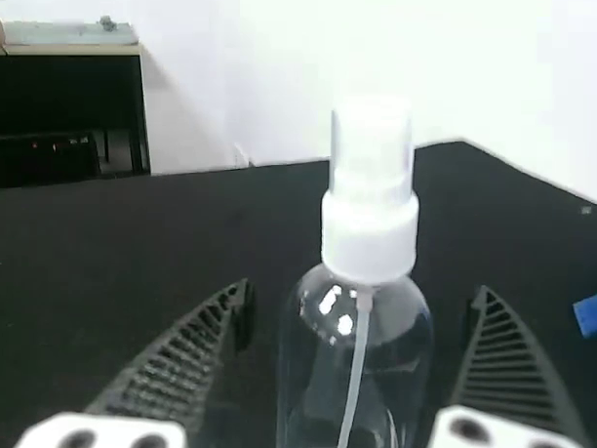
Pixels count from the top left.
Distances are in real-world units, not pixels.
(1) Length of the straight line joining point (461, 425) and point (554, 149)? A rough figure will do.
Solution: 20 inches
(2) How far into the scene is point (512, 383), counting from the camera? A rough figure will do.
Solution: 3 inches
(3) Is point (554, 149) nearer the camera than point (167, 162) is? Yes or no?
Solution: Yes
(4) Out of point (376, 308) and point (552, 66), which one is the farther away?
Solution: Point (552, 66)
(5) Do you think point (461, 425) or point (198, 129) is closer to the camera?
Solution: Point (461, 425)
